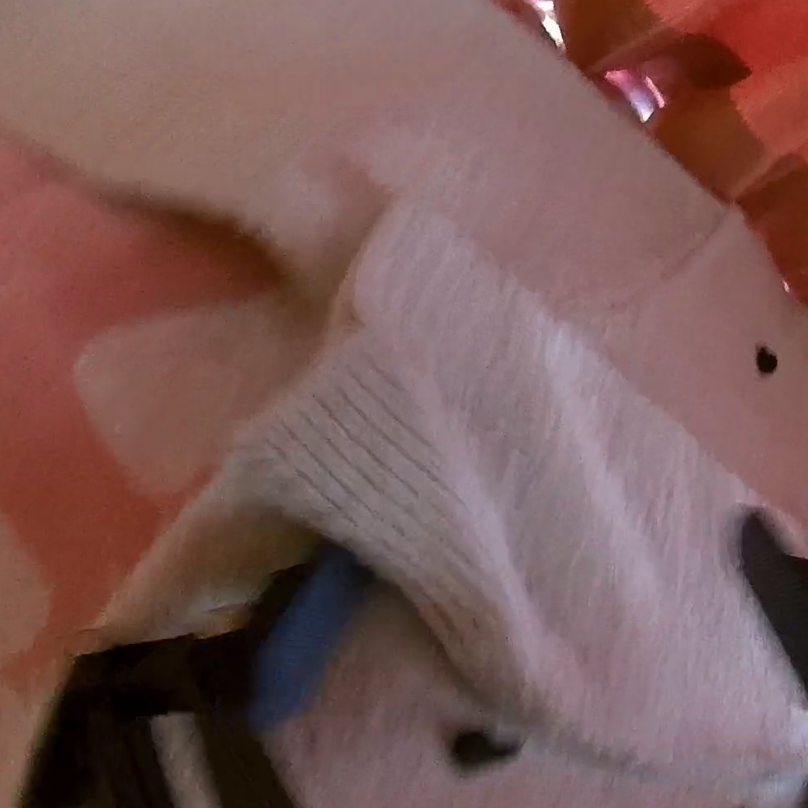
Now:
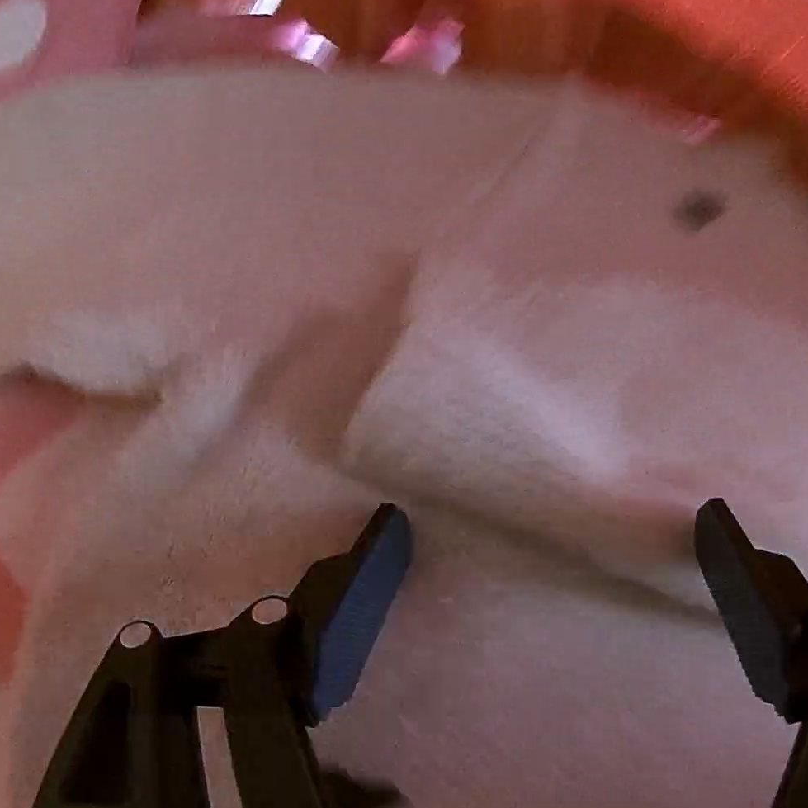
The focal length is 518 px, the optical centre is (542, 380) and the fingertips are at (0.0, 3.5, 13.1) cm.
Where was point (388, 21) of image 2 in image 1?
[633, 59]
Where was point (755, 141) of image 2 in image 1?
out of view
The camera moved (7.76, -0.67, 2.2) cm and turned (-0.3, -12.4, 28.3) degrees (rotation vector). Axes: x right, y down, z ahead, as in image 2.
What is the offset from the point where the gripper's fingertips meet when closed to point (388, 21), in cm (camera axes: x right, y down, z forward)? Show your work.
In image 1: (633, 59)
Lens distortion: too large to triangulate
Depth ~ 17.8 cm
Right of the camera ~ -6.7 cm
Down from the camera ~ -15.7 cm
From the fingertips = (right, down, depth) - fingertips = (-6.7, -15.7, 17.8) - (0.0, 3.5, 13.1) = (-6.7, -19.2, 4.7) cm
Between the fingers? no
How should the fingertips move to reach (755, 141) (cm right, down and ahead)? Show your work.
In image 1: out of view, so can't triangulate
Depth ~ 22.2 cm
Right of the camera ~ 10.6 cm
Down from the camera ~ -11.9 cm
From the fingertips = (right, down, depth) - fingertips = (10.6, -11.9, 22.2) - (0.0, 3.5, 13.1) = (10.6, -15.4, 9.1) cm
Between the fingers? no
